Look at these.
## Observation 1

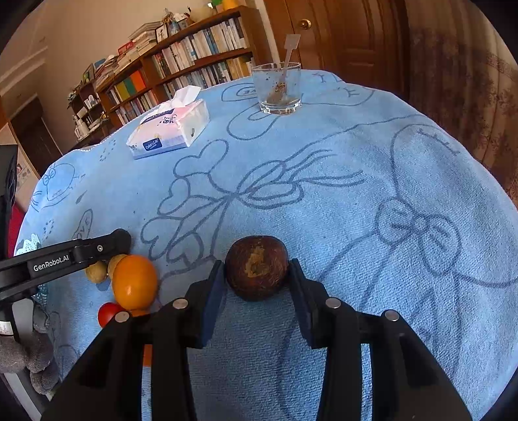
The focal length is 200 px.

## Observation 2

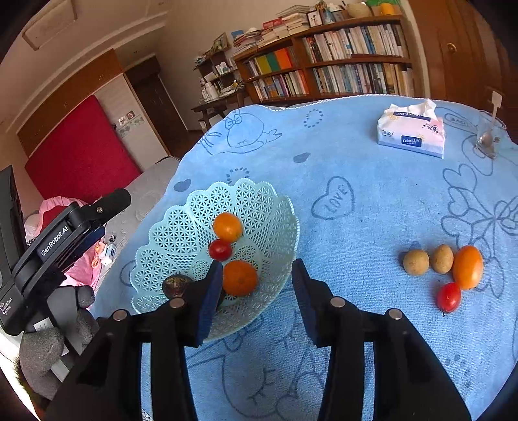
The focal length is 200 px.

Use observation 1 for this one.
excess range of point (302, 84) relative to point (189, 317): 26.2 cm.
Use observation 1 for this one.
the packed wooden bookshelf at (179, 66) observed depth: 102.9 cm.
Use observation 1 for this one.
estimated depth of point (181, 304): 7.4 cm.
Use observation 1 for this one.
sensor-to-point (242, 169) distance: 20.4 cm.
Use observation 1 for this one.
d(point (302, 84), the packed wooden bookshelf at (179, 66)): 119.1 cm.
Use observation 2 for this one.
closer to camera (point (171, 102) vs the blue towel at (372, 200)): The blue towel at (372, 200).
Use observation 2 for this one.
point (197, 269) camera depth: 25.2 cm.
